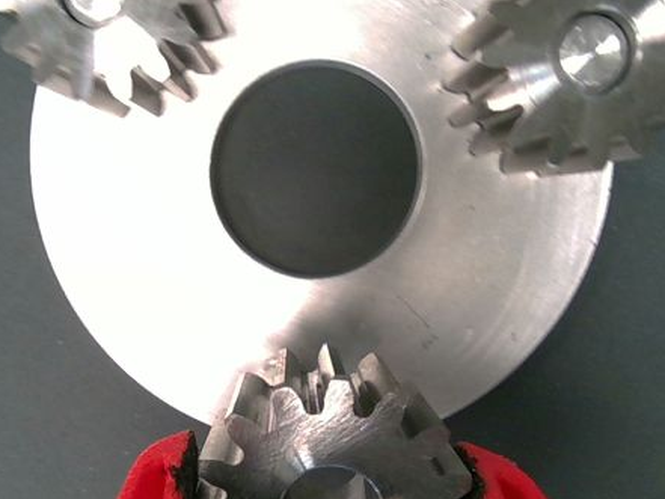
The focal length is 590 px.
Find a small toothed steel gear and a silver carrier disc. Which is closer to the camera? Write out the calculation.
Small toothed steel gear: pixel (112, 27), depth ≈ 10.9 cm
Silver carrier disc: pixel (480, 272), depth ≈ 14.0 cm
Depths: 10.9 < 14.0
Closer: small toothed steel gear
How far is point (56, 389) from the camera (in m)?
0.154
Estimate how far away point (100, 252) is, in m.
0.144
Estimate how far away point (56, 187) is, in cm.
14.2
